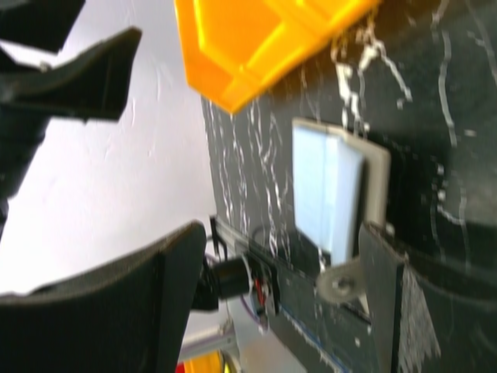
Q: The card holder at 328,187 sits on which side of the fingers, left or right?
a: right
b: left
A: a
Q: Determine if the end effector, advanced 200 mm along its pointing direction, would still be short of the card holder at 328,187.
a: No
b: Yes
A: a
